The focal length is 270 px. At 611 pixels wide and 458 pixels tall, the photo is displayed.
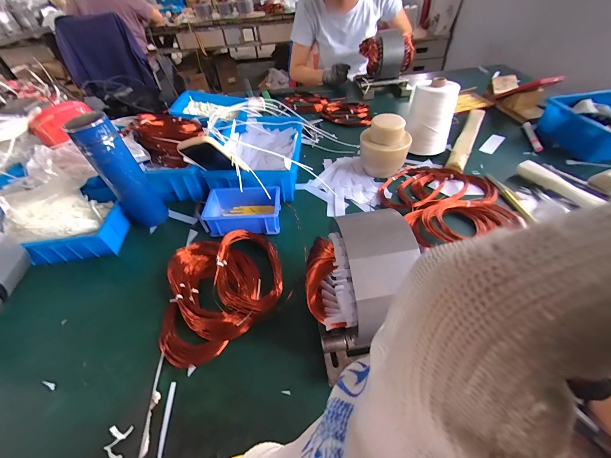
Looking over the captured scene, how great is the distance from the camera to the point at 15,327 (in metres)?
0.428

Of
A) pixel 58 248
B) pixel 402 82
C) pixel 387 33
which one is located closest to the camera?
pixel 58 248

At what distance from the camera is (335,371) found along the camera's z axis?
1.109 feet

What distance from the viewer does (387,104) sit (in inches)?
44.71

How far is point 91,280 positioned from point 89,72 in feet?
8.153

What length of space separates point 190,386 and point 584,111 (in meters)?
1.040

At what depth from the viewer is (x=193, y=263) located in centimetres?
44.8

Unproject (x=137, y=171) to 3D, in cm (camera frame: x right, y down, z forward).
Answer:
(-31.3, -10.8, 49.3)

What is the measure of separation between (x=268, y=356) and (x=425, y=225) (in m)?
0.370

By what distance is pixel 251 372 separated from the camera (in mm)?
366

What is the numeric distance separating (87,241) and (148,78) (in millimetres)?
2338

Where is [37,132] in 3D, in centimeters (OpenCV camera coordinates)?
(-60.8, -21.9, 60.1)

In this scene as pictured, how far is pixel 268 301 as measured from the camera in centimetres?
44.6

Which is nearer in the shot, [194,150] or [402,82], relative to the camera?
[194,150]

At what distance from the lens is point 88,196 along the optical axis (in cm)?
55.4

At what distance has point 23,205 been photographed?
0.455 m

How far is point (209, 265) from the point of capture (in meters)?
0.459

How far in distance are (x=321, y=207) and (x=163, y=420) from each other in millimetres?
443

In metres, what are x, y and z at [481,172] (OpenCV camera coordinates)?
(0.431, -0.138, 0.649)

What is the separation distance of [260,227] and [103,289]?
0.957 ft

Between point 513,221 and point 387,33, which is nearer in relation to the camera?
point 513,221

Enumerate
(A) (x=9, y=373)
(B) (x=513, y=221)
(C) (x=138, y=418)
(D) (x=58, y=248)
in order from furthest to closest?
1. (B) (x=513, y=221)
2. (D) (x=58, y=248)
3. (A) (x=9, y=373)
4. (C) (x=138, y=418)

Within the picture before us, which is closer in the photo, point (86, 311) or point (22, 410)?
point (22, 410)
